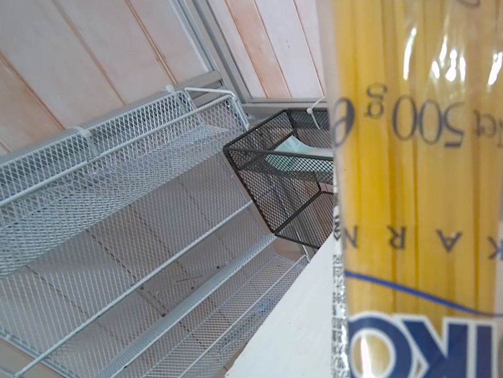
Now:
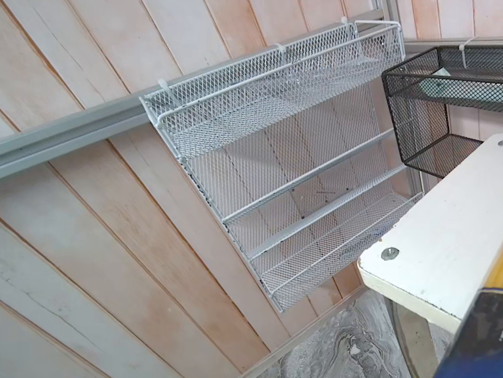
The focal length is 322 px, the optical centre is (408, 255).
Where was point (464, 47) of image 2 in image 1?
[312, 110]
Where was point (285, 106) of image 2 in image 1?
[101, 202]
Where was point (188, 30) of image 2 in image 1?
out of view
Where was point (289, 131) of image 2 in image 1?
[123, 221]
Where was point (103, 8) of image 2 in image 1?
out of view
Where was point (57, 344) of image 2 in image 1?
out of view
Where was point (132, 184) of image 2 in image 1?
out of view
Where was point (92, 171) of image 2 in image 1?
out of view
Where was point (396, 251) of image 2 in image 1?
out of view
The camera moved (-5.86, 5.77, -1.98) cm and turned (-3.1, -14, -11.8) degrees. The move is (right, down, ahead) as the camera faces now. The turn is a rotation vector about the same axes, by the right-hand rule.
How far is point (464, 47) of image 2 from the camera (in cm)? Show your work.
Match in image 1: (312, 110)
Lens distortion: small, but non-square pixels can throw off triangulation
Depth ≈ 44.9 cm
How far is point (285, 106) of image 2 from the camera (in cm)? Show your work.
Match in image 1: (101, 202)
Lens distortion: small, but non-square pixels can throw off triangulation
Depth ≈ 41.8 cm
